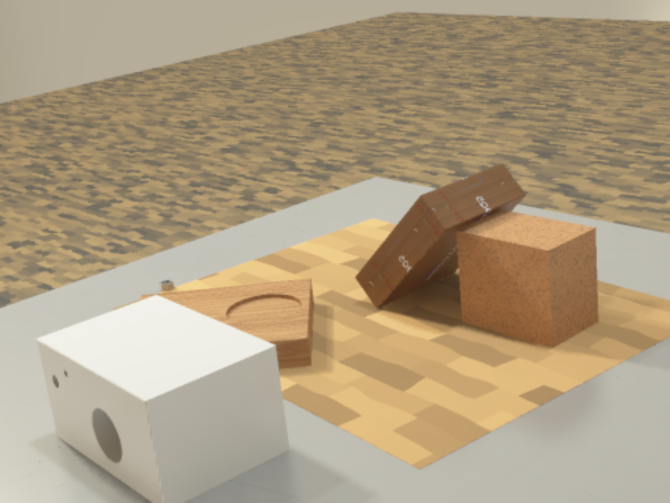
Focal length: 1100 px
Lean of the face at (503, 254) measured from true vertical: 0 degrees
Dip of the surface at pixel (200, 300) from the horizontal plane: 0 degrees
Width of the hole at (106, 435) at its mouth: 3 cm
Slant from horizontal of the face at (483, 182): 45 degrees
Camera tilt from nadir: 71 degrees
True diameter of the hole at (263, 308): 5 cm
